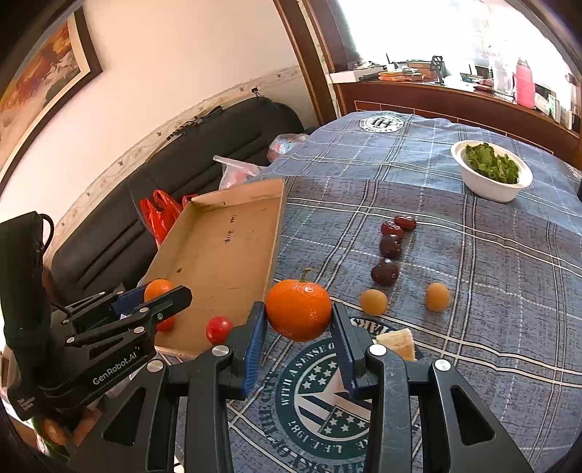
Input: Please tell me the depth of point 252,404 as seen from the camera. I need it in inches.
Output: 6.9 in
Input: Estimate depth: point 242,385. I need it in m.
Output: 0.064 m
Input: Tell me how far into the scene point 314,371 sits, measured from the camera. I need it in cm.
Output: 18.6 cm
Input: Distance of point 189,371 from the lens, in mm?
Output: 67 mm
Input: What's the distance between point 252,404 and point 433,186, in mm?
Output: 387 mm
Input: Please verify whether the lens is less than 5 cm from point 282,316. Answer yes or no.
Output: no
